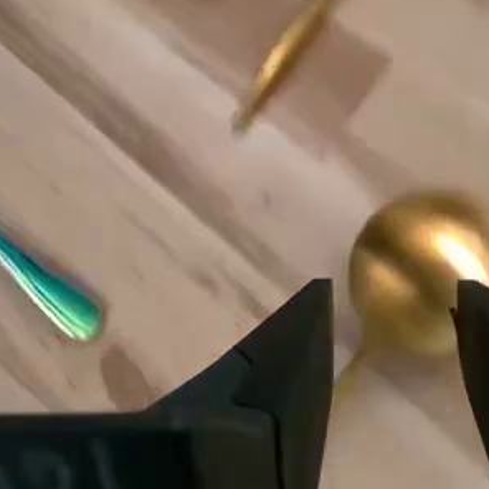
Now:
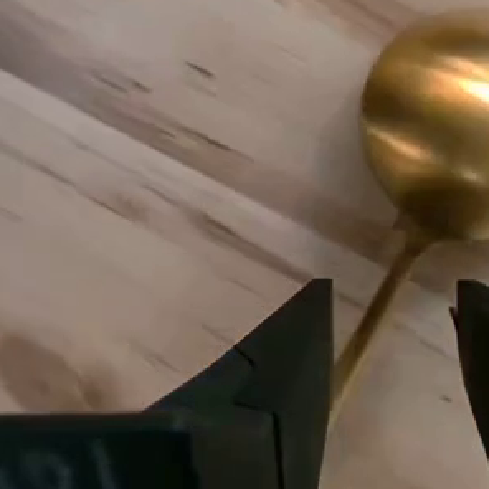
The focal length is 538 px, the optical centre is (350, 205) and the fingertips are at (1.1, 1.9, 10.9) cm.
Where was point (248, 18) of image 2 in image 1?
[304, 173]
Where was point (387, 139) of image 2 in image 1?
[370, 262]
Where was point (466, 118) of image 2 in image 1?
[433, 259]
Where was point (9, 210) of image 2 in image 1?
[134, 265]
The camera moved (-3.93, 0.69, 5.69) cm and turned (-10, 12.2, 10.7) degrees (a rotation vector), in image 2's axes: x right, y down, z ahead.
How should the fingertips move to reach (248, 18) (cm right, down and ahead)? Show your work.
Same point in image 1: (304, 173)
Lens distortion: small
With the camera's turn undone = (304, 173) rotated by (10, -12.2, -10.7) degrees = (167, 95)
Parallax in x = 167 − 248 = -81 px
Pixels from centre = 167 − 350 = -183 px
Depth = (focal length × move right − pixels from centre × move ahead) ÷ parallax = (538 × (-3.93) − (-183) × 5.69) ÷ (-81) = (-2114.34 − (-1041.27)) ÷ (-81) = -1073.07 ÷ (-81) = 13.2 cm
Right of the camera = (x − centre x) × depth ÷ focal length = (248 − 350) × 13.2 ÷ 538 = -2.5 cm
Down from the camera = (y − centre y) × depth ÷ focal length = (18 − 205) × 13.2 ÷ 538 = -4.6 cm
From the fingertips = (right, down, depth) − fingertips = (-2.5, -4.6, 13.2) − (1.1, 1.9, 10.9) = (-3.6, -6.5, 2.3) cm
Between the fingers? no
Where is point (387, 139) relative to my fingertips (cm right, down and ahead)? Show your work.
Same point in image 1: (370, 262)
Lens distortion: small
With the camera's turn undone = (370, 262) rotated by (10, -12.2, -10.7) degrees = (257, 174)
Parallax in x = 257 − 387 = -130 px
Pixels from centre = 257 − 350 = -93 px
Depth = (focal length × move right − pixels from centre × move ahead) ÷ parallax = (538 × (-3.93) − (-93) × 5.69) ÷ (-130) = (-2114.34 − (-529.17)) ÷ (-130) = -1585.17 ÷ (-130) = 12.2 cm
Right of the camera = (x − centre x) × depth ÷ focal length = (387 − 350) × 12.2 ÷ 538 = 0.8 cm
Down from the camera = (y − centre y) × depth ÷ focal length = (139 − 205) × 12.2 ÷ 538 = -1.5 cm
From the fingertips = (right, down, depth) − fingertips = (0.8, -1.5, 12.2) − (1.1, 1.9, 10.9) = (-0.3, -3.4, 1.3) cm
Between the fingers? no
